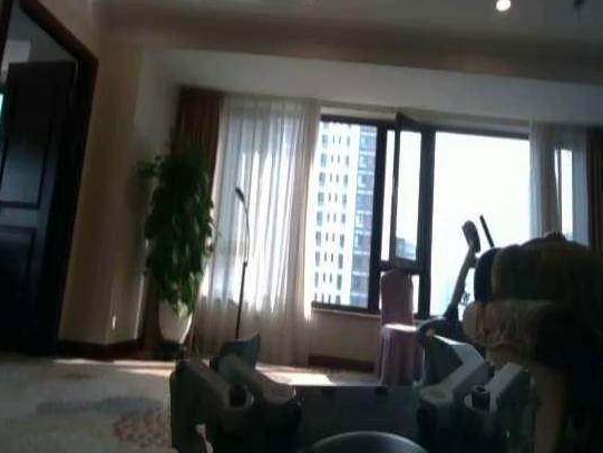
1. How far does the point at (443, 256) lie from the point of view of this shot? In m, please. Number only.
4.195
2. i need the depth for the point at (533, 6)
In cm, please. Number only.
277.4
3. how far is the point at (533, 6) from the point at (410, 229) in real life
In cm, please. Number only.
207.9
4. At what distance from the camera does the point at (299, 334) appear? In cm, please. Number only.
400.2
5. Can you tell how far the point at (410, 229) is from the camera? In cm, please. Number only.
424.1
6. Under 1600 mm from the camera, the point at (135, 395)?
No
